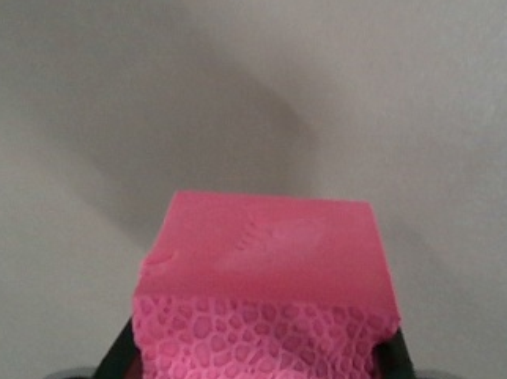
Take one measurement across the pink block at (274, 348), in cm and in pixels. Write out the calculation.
True size ~ 5.1 cm
Endpoints: (141, 346), (373, 350)
Size in pixels = sqrt((373 - 141)**2 + (350 - 346)**2) = 232 px
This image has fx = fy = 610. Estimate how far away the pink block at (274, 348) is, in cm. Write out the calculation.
Depth = focal length * true size / size in pixels = 610 * 5.1 / 232 = 13.4 cm
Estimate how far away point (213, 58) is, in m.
0.223
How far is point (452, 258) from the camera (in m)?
0.236
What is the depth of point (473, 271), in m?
0.236
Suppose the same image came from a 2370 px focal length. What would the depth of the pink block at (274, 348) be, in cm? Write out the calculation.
Depth = focal length * true size / size in pixels = 2370 * 5.1 / 232 = 52.1 cm
